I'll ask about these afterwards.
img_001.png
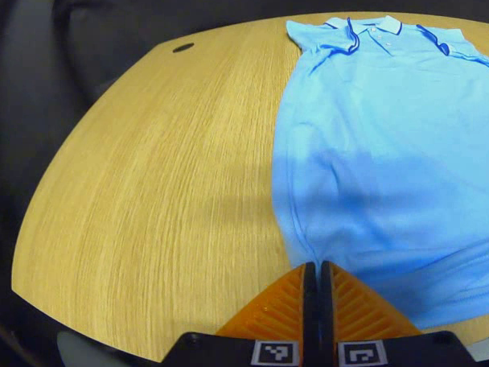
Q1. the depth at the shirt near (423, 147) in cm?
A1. about 18.1 cm

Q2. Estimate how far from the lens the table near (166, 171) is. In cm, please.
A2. about 25.7 cm

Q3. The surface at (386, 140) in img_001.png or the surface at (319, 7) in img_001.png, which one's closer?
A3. the surface at (386, 140) in img_001.png

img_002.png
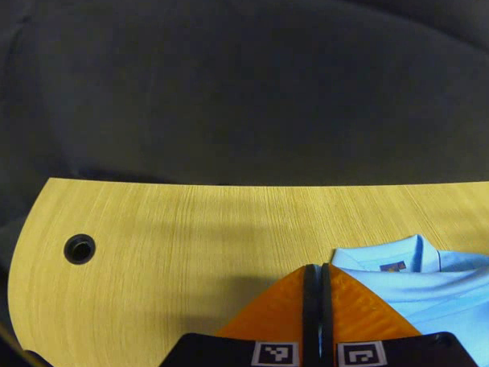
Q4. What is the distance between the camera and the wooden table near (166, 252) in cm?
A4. about 30.9 cm

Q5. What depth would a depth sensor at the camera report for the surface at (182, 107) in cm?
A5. about 27.8 cm

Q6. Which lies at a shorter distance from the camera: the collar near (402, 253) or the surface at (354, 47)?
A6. the surface at (354, 47)

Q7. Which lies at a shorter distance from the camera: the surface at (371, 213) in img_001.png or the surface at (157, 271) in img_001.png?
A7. the surface at (371, 213) in img_001.png

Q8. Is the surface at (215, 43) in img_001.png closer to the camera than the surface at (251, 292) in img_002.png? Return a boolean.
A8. false

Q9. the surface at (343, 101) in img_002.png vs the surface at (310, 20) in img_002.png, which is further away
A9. the surface at (343, 101) in img_002.png

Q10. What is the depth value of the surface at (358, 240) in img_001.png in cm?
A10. about 15.5 cm

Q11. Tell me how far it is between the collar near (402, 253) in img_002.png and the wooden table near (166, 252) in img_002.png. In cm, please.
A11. about 31.3 cm

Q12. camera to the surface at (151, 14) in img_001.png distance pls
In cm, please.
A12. about 55.7 cm

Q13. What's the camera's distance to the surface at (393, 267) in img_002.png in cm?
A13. about 27.8 cm

